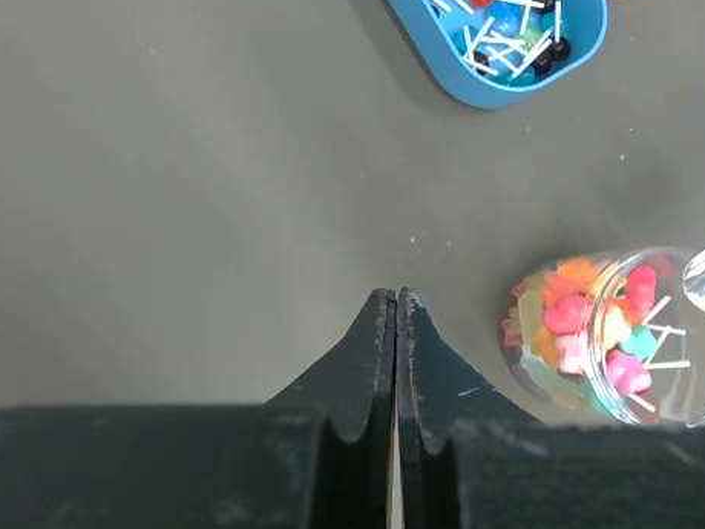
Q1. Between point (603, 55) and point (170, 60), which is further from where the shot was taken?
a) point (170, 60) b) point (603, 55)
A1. b) point (603, 55)

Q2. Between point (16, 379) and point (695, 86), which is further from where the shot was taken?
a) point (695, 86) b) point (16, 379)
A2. a) point (695, 86)

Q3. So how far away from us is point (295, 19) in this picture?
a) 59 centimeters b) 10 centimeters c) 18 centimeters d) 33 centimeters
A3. d) 33 centimeters

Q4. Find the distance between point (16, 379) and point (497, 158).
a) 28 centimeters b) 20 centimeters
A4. a) 28 centimeters

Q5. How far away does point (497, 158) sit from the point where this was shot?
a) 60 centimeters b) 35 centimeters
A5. b) 35 centimeters

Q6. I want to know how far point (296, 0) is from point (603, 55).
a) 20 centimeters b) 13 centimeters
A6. a) 20 centimeters

